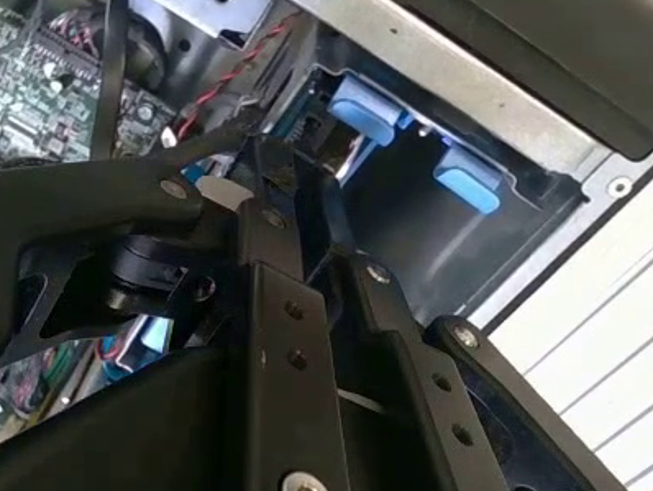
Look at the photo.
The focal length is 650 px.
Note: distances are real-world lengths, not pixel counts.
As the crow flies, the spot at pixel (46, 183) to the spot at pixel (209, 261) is 3.0 cm.
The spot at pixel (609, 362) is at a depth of 39.4 cm.
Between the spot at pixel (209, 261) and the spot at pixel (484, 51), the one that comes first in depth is the spot at pixel (209, 261).
